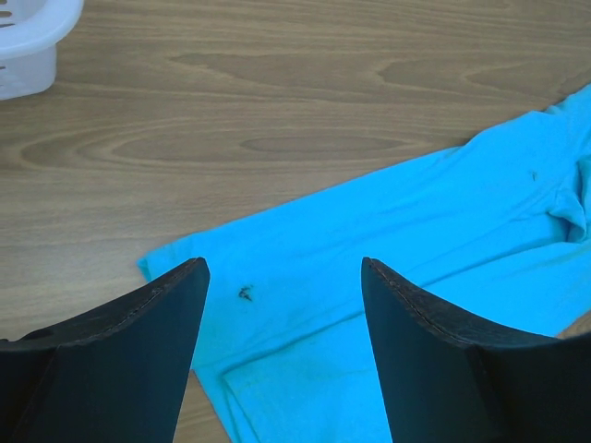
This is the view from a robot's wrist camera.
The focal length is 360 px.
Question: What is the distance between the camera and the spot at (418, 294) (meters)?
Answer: That's 0.101 meters.

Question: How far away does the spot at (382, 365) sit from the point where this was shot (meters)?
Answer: Maybe 0.119 meters.

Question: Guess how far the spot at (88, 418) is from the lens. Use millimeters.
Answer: The depth is 69 millimeters.

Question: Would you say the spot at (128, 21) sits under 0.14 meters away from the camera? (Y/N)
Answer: N

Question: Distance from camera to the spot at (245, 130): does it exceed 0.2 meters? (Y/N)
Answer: Y

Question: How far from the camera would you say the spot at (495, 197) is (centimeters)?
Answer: 35.6 centimeters or so.

